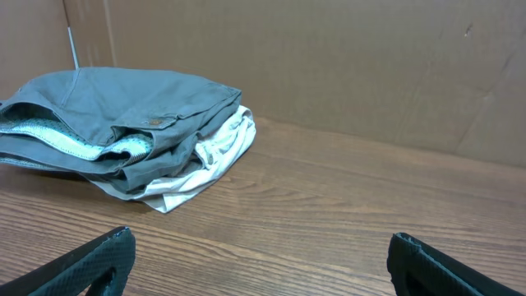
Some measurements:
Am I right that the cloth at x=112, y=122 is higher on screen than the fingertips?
Yes.
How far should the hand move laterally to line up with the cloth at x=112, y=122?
It's 0.197 m left.
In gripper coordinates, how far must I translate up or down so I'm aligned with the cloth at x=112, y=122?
It's 0.049 m down in the gripper's frame.
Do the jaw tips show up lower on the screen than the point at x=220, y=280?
No.
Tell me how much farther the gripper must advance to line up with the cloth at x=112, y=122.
Close to 0.252 m.
